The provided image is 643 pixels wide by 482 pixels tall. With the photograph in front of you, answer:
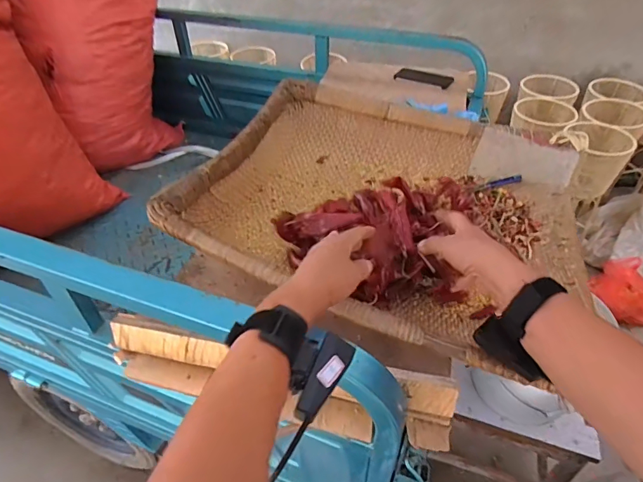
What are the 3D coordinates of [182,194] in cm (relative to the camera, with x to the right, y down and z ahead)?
(-19.7, -6.6, 58.8)

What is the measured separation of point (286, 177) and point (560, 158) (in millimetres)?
544

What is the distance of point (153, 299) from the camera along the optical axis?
1.525 ft

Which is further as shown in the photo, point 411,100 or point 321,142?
point 411,100

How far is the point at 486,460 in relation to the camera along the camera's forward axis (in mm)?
1266

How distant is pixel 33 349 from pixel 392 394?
741 mm

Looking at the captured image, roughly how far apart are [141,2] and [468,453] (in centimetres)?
175.5

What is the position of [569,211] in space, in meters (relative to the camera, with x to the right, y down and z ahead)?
(0.420, -0.050, 0.701)

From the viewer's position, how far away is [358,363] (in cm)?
41.7

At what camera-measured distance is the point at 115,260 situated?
44.07 inches

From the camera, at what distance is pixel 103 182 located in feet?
4.193

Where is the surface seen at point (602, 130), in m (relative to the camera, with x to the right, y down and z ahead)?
(1.160, -0.454, 1.703)

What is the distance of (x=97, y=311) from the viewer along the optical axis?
600 mm

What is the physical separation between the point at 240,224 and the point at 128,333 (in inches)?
10.19

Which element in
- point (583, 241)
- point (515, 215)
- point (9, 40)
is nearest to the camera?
point (515, 215)

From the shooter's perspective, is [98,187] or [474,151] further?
[98,187]

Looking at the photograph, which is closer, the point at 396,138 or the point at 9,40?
the point at 396,138

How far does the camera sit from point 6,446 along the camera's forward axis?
1323 mm

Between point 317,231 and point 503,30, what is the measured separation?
1971 mm

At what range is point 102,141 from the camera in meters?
1.357

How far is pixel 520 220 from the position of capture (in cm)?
69.5

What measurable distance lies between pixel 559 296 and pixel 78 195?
1212 millimetres

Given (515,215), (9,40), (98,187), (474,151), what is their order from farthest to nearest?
1. (98,187)
2. (9,40)
3. (474,151)
4. (515,215)
